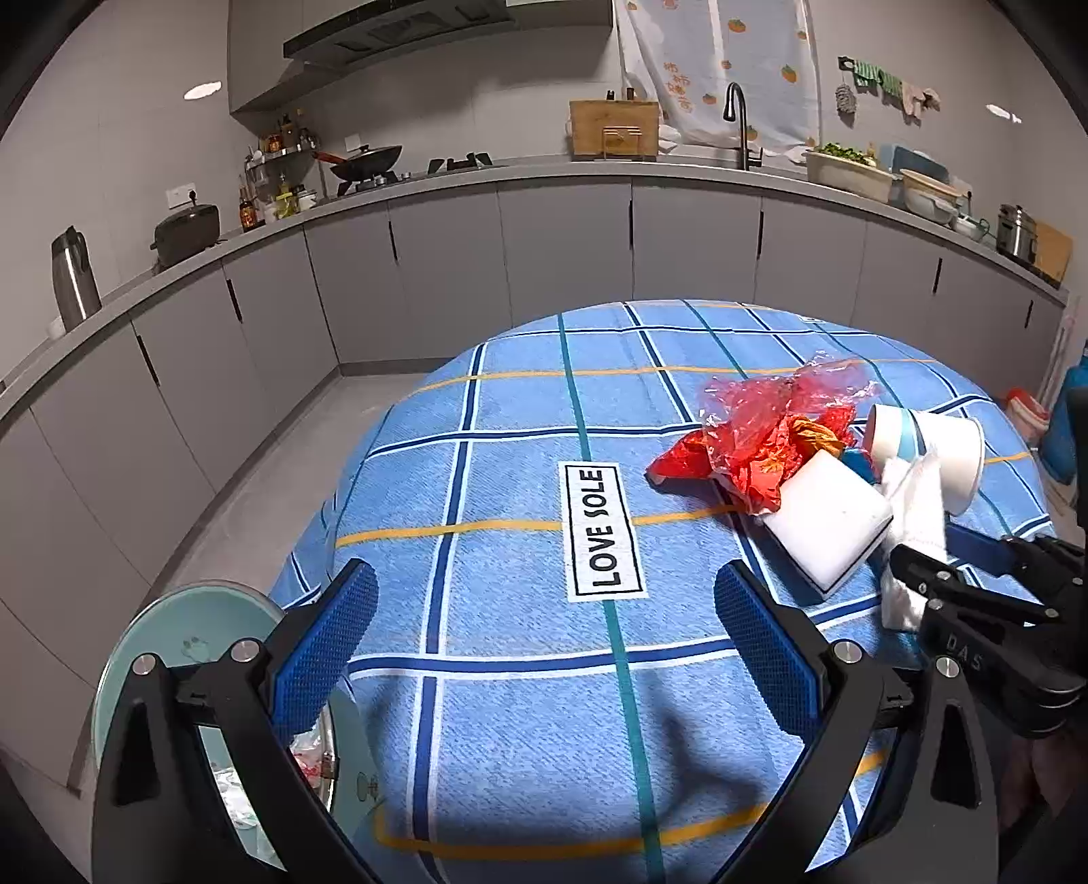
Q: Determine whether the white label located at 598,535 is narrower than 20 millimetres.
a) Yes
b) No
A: b) No
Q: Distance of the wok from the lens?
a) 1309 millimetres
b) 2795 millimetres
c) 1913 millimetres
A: a) 1309 millimetres
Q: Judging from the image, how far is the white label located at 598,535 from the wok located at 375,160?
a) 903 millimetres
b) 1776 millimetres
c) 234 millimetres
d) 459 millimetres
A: b) 1776 millimetres
